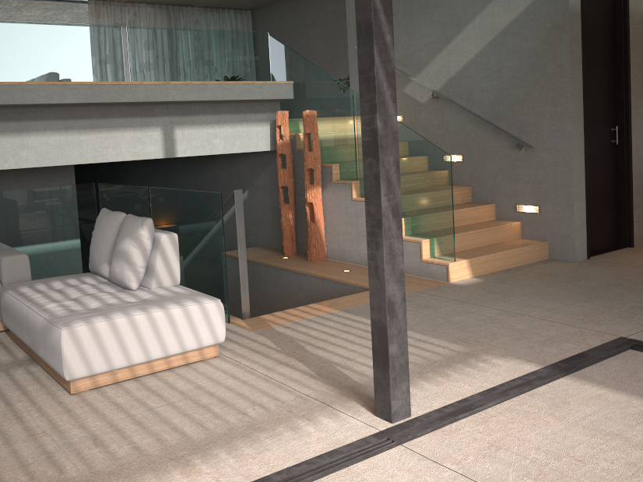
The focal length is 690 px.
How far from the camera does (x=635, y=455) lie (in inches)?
116

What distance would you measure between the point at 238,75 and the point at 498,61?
9.12 feet

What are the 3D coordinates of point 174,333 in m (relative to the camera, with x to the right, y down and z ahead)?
(-0.88, 0.55, 4.15)

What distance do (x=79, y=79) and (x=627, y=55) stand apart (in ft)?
18.0

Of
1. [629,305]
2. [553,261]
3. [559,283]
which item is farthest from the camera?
[553,261]

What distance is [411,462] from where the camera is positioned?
297 centimetres

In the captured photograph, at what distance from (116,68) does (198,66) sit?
899 mm

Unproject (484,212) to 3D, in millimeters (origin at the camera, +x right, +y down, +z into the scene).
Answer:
(1717, -299, 7271)

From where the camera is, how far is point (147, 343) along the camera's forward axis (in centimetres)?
406

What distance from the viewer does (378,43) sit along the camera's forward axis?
305 cm

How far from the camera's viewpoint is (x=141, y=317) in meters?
4.02

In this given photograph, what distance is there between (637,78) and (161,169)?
22.9ft

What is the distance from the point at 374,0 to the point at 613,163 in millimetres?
5045

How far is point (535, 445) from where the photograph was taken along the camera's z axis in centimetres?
307

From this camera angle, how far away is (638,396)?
3527 mm

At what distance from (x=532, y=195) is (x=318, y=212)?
2203mm

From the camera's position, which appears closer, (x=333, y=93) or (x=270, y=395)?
(x=270, y=395)

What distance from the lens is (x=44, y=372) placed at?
14.1ft

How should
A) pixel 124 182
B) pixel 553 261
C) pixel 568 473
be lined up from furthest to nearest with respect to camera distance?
1. pixel 124 182
2. pixel 553 261
3. pixel 568 473

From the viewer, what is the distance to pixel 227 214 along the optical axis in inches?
365

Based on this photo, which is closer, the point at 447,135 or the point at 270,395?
the point at 270,395

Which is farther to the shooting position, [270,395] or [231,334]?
[231,334]

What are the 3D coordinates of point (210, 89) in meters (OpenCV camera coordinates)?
(-1.15, -1.57, 7.03)
